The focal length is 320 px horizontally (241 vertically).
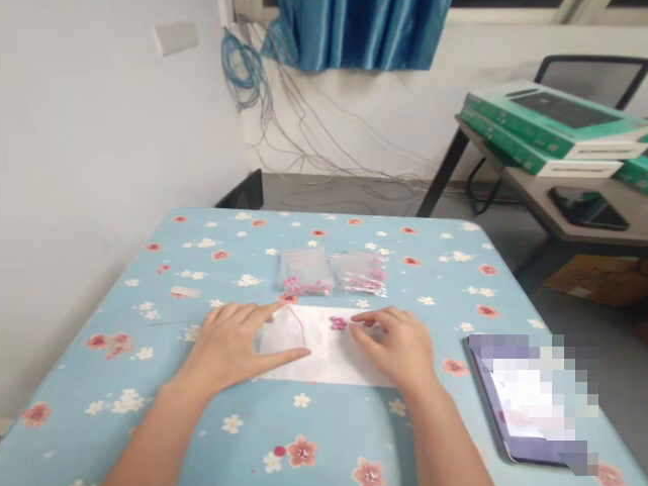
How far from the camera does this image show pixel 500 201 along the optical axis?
66.35 inches

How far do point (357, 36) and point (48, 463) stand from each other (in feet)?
6.460

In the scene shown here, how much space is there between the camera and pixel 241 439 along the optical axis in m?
0.292

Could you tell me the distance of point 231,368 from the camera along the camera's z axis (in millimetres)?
294

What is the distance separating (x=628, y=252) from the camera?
0.616m

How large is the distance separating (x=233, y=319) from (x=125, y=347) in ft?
0.524

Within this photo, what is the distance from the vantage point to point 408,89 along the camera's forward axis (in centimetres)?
181.3

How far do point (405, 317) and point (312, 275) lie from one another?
150mm

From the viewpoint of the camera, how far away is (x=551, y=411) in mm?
338

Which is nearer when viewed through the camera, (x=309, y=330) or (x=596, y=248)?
(x=309, y=330)

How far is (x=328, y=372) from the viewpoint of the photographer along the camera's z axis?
361mm

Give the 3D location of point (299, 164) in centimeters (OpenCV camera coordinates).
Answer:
(-17.2, -67.0, 212.3)

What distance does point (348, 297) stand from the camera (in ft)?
1.509

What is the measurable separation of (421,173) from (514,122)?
1409 millimetres

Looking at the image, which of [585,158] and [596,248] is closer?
[596,248]

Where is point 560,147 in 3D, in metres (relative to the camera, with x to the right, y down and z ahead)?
(0.454, -0.244, 0.705)

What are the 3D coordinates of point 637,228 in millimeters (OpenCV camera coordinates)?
(473, -27, 555)

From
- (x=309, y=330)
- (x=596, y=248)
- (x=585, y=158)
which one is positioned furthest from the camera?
(x=585, y=158)

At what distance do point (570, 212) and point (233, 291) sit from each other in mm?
567

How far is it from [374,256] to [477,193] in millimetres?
1753

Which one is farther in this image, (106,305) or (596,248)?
(596,248)

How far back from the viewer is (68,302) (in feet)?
2.003

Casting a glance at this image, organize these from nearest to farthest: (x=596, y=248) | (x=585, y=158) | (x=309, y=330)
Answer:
1. (x=309, y=330)
2. (x=596, y=248)
3. (x=585, y=158)
